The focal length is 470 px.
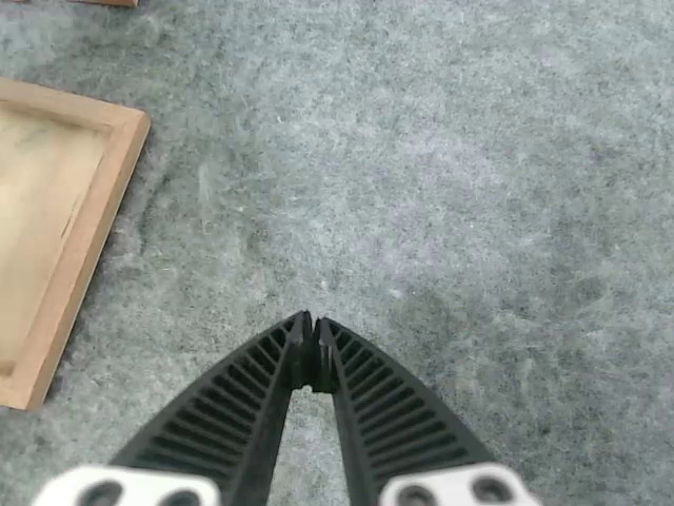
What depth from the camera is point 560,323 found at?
19.0 cm

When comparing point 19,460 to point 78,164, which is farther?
point 78,164

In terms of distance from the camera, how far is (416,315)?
0.19m

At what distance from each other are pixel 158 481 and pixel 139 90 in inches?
7.50

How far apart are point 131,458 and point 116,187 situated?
0.14m

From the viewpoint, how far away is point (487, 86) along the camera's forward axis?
0.22 metres

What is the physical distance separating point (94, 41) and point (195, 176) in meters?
0.09

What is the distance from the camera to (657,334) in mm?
189

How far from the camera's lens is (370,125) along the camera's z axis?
212 mm

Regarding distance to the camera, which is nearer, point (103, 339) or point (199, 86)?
point (103, 339)

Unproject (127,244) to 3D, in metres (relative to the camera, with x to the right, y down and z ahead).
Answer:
(-0.089, -0.004, 0.195)

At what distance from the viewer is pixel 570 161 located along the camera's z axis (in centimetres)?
21.0

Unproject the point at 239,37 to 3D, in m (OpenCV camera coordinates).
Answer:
(-0.050, -0.101, 0.224)

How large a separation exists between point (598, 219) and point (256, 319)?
0.489 ft

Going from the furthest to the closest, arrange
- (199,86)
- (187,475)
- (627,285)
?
(199,86)
(627,285)
(187,475)

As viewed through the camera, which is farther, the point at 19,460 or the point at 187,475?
the point at 19,460

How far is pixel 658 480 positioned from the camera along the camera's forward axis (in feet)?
0.58

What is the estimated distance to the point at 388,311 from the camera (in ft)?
0.63

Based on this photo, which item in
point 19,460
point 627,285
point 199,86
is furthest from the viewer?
point 199,86

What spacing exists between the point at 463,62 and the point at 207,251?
14.5 cm

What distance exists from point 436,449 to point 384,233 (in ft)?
0.41

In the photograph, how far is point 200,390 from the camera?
3.82 inches

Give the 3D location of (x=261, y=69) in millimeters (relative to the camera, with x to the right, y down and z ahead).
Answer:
(-39, -85, 219)
